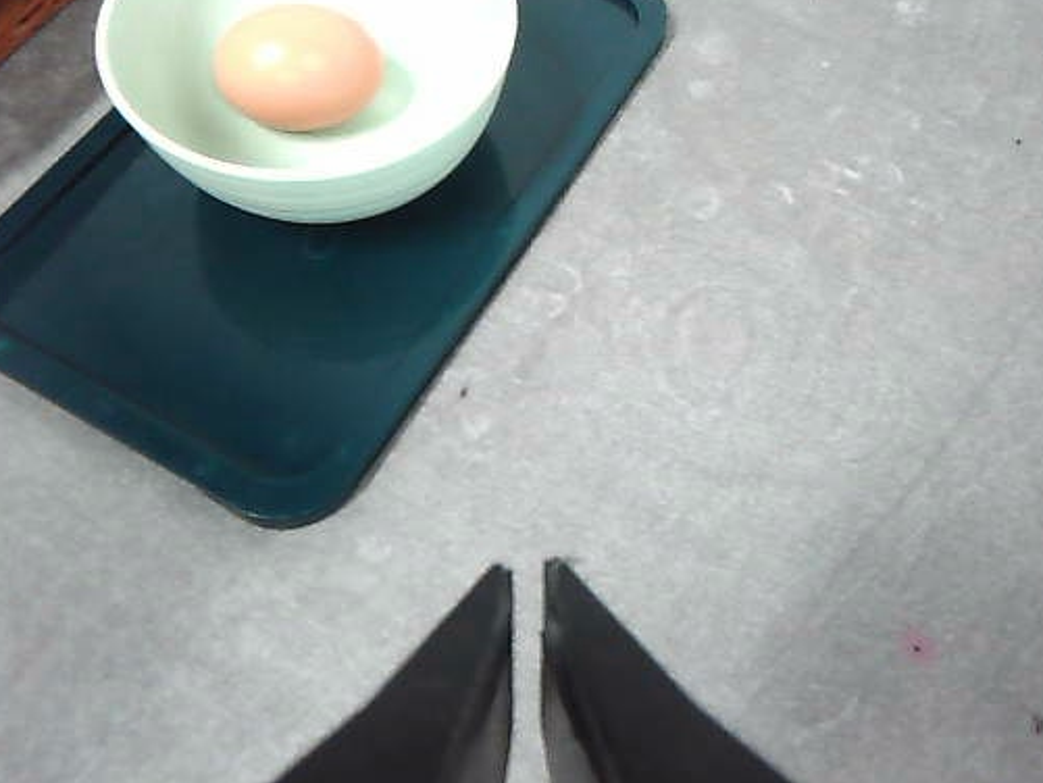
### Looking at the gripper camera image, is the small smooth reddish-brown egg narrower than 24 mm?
no

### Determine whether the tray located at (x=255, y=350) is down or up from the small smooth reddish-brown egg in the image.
down

